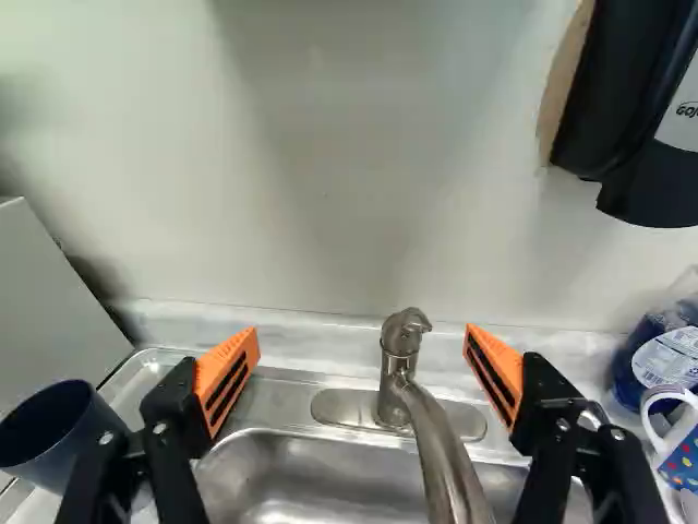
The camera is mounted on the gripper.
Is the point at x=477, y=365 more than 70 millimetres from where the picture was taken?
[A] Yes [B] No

[A]

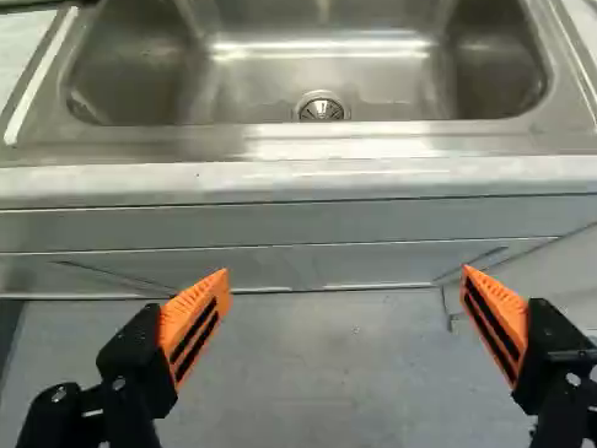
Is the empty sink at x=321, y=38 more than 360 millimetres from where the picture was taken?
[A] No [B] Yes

[B]

